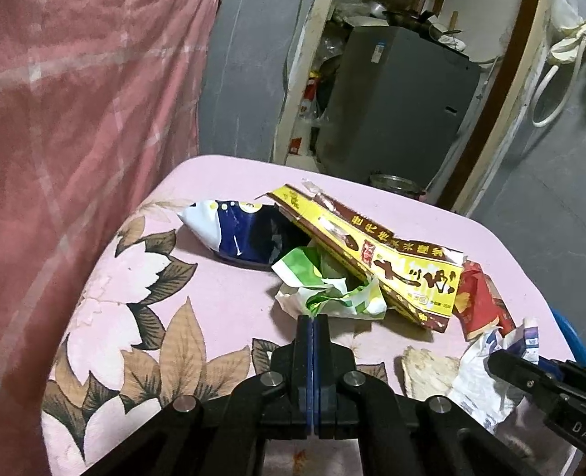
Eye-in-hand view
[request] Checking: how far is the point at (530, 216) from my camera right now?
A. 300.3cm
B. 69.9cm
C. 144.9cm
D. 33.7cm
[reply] B. 69.9cm
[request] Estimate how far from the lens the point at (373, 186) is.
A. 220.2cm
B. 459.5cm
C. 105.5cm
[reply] C. 105.5cm
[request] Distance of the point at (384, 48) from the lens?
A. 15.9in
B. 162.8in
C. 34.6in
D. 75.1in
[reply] C. 34.6in
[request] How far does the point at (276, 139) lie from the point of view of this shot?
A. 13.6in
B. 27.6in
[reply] B. 27.6in
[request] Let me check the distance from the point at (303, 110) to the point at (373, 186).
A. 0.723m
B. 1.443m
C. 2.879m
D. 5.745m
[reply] A. 0.723m
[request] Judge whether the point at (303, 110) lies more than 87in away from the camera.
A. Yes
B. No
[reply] B. No
